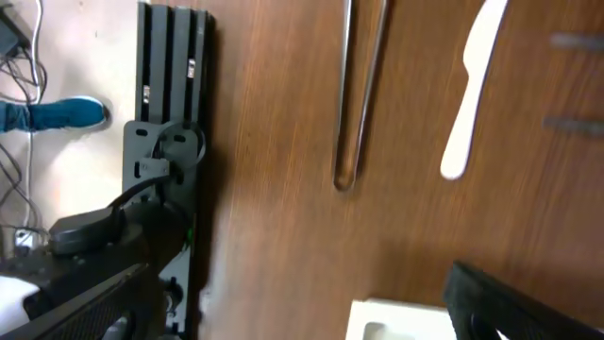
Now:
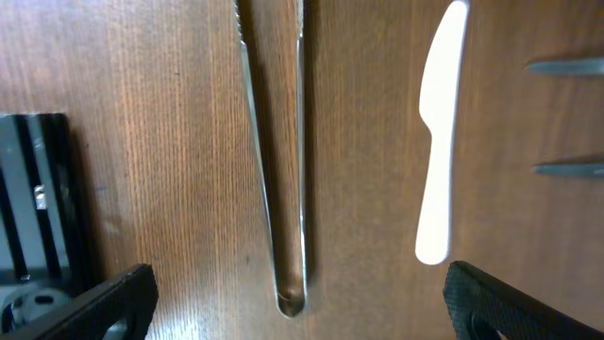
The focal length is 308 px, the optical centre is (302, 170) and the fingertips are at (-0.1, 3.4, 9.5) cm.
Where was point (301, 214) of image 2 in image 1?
[362, 120]
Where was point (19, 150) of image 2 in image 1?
[187, 32]
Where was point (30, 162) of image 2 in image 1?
[192, 42]
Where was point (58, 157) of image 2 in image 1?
[207, 44]
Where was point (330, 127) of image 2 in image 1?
[396, 55]
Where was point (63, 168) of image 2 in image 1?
[207, 54]
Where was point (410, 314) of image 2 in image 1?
[426, 217]
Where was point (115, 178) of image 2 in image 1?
[236, 69]
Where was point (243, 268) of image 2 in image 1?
[310, 154]
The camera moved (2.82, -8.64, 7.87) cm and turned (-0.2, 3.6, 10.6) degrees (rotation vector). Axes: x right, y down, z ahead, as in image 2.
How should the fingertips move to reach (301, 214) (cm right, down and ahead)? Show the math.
In image 1: (362, 120)
Lens distortion: small
Without the rotation = (362, 120) rotated by (0.2, -3.6, -10.6) degrees = (332, 111)
Disparity in y = 111 - 214 = -103 px
Pixels from centre = 111 - 170 = -59 px
Depth = (focal length · move down - pixels from centre · move ahead) / disparity = (308 · (-8.64) - (-59) · 7.87) / (-103) = (-2661.12 - (-464.33)) / (-103) = -2196.79 / (-103) = 21.3 cm
Right of the camera = (x - centre x) · depth / focal length = (301 - 302) · 21.3 / 308 = -0.1 cm
Down from the camera = (y - centre y) · depth / focal length = (214 - 170) · 21.3 / 308 = 3.0 cm
From the fingertips = (right, down, depth) - fingertips = (-0.1, 3.0, 21.3) - (-0.1, 3.4, 9.5) = (0.0, -0.4, 11.8) cm
Between the fingers? no
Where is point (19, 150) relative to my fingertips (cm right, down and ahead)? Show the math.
In image 1: (187, 32)
Lens distortion: small
Without the rotation = (187, 32) rotated by (0.2, -3.6, -10.6) degrees = (140, 53)
Disparity in x = 140 - 19 = 121 px
Pixels from centre = 140 - 302 = -162 px
Depth = (focal length · move right - pixels from centre · move ahead) / disparity = (308 · 2.82 - (-162) · 7.87) / 121 = (868.56 - (-1274.94)) / 121 = 2143.5 / 121 = 17.7 cm
Right of the camera ≈ -16.5 cm
Down from the camera ≈ -1.2 cm
From the fingertips = (right, down, depth) - fingertips = (-16.5, -1.2, 17.7) - (-0.1, 3.4, 9.5) = (-16.4, -4.6, 8.2) cm
Between the fingers? no
